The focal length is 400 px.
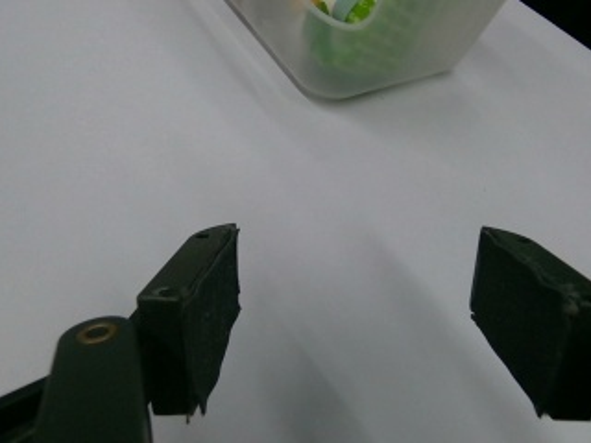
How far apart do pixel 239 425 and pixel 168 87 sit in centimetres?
16.2

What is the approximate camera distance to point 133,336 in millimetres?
65

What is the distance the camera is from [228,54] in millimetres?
231

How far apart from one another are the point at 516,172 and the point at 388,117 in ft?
0.269

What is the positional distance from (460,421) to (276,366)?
0.071 metres

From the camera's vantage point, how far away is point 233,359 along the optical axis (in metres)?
0.140

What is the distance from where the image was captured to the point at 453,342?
15.9 cm

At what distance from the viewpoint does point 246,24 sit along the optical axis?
248 millimetres

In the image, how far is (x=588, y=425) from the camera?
148mm

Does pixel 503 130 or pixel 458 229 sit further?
pixel 503 130

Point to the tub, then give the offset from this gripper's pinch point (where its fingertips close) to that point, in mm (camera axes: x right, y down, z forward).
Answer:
(370, 56), offset (23, -90, 88)

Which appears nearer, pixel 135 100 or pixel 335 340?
pixel 335 340

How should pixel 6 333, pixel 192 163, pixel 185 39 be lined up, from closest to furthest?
pixel 6 333 < pixel 192 163 < pixel 185 39

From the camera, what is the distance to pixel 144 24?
0.232 metres

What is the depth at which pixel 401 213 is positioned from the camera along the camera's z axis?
0.192 metres

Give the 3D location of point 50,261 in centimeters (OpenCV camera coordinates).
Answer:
(-8.7, 1.4, 14.7)

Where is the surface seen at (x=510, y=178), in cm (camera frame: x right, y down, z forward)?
(12.4, -2.5, 22.4)

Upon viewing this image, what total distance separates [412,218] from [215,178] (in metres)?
0.095
